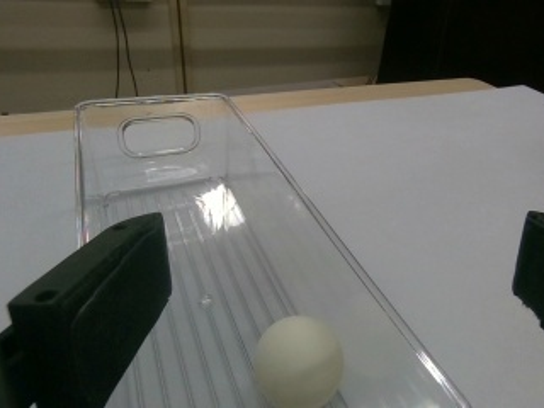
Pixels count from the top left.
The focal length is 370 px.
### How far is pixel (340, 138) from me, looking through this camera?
It's about 392 millimetres away.

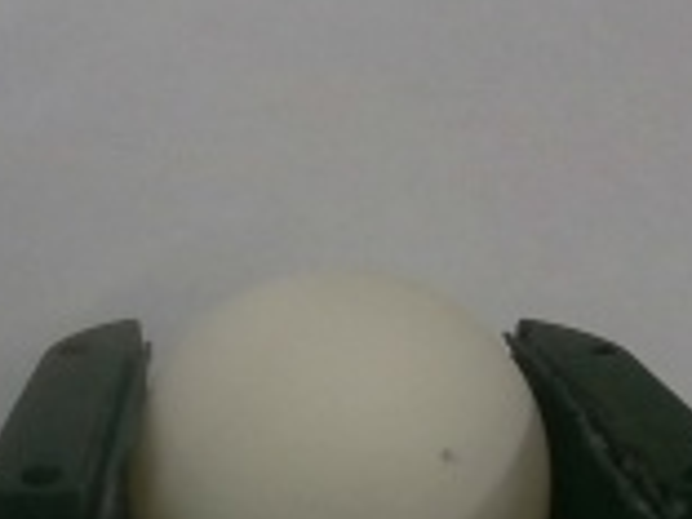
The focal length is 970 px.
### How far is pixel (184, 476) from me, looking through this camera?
It's about 79 millimetres away.

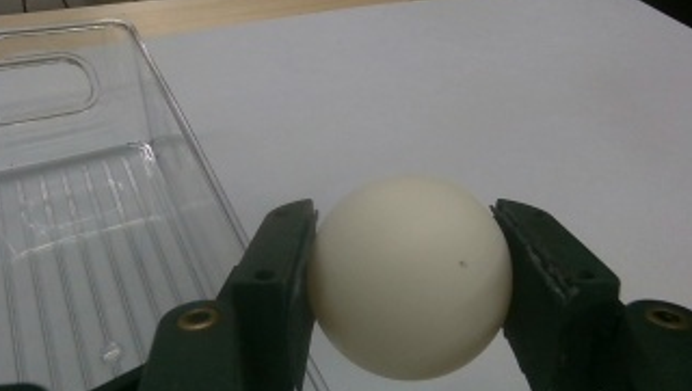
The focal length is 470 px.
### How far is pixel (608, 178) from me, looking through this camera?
It's about 310 millimetres away.

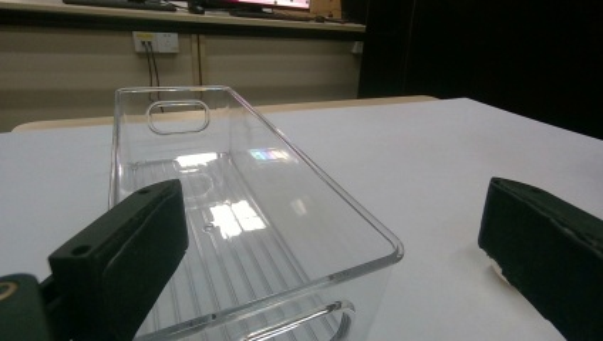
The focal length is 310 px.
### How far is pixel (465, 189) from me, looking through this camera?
It's about 317 millimetres away.

